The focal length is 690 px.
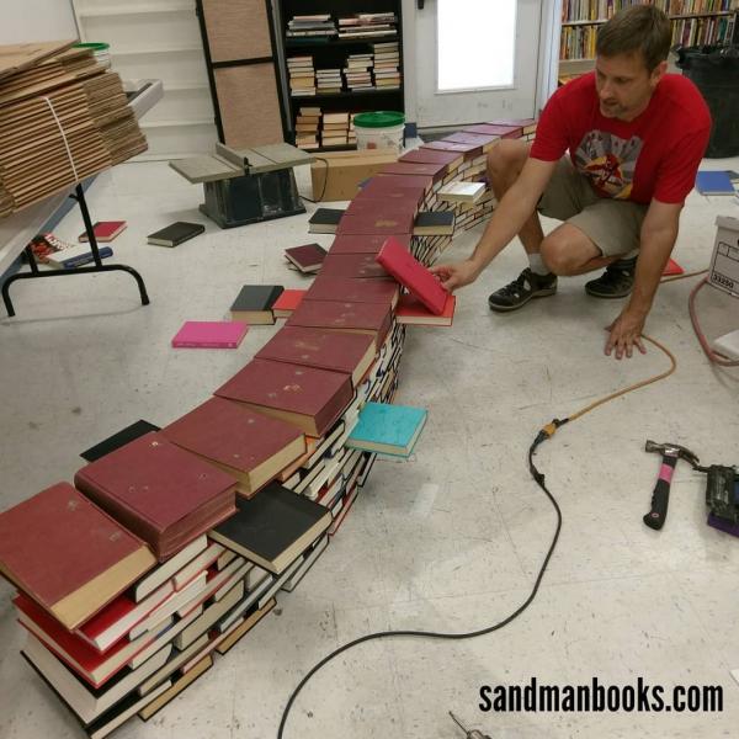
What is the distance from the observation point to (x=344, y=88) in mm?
4867

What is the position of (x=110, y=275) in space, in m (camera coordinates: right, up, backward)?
(-1.18, 0.43, -3.12)

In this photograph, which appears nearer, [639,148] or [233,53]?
[639,148]

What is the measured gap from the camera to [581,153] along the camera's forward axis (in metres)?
2.42

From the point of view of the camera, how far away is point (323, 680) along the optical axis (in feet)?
4.35

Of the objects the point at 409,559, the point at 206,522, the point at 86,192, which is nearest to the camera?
the point at 206,522

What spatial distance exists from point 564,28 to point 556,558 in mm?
4782

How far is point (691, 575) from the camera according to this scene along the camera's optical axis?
1499 mm

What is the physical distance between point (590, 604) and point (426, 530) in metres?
0.40

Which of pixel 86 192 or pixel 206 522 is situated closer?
pixel 206 522

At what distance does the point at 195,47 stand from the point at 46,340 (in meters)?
3.16

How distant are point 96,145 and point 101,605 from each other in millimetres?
1561

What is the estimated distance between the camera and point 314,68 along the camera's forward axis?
16.3ft

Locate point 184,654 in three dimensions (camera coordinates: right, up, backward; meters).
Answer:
(-0.35, -0.54, -1.31)

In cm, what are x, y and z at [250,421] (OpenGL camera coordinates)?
(-25, -11, -146)

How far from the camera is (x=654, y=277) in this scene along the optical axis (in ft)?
7.36

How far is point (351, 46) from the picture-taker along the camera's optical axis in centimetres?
495

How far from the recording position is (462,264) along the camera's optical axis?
2.20 m

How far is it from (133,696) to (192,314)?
1.71m

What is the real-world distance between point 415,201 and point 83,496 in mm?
1700

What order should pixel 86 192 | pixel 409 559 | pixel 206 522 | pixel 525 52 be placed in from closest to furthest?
1. pixel 206 522
2. pixel 409 559
3. pixel 86 192
4. pixel 525 52

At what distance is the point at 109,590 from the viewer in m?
1.12

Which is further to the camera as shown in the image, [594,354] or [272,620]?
[594,354]
